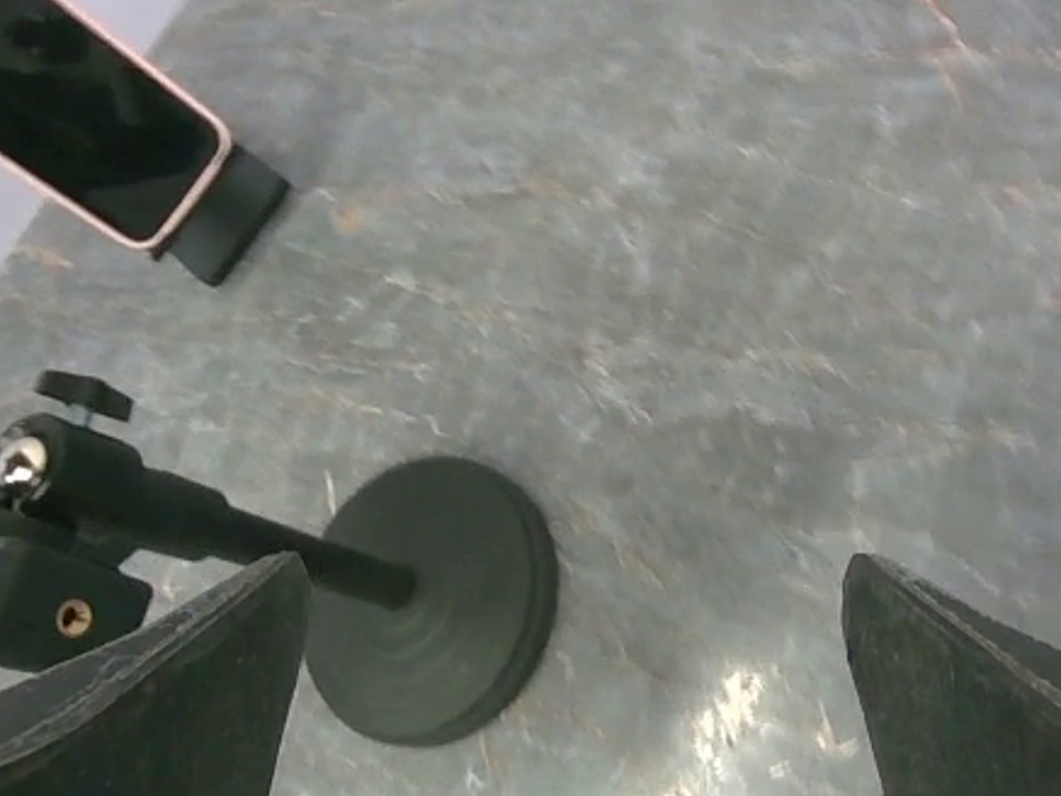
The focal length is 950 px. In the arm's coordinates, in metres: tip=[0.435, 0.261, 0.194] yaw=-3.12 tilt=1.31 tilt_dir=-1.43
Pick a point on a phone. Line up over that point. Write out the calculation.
Phone: at (20, 71)
Going straight down, the gripper lands at: (815, 719)
Gap right in the picture ≈ -0.286 m
Gap up in the picture ≈ 0.275 m
Picture right, in the arm's axes = (cos(yaw), sin(yaw)) = (cos(-3.12), sin(-3.12)) = (-1.000, -0.022)
Picture up, in the arm's axes = (-sin(yaw), cos(yaw)) = (0.022, -1.000)
Move = gap right × picture right + gap up × picture up = -0.286 × (-1.000, -0.022) + 0.275 × (0.022, -1.000) = (0.292, -0.269) m
Goal = tip + move = (0.435, 0.261) + (0.292, -0.269) = (0.727, -0.008) m
Length of the move = √(0.292² + (-0.269)²) = 0.397 m
Lined up to begin with (within 0.02 m)? 0.397 ≥ 0.02, so no
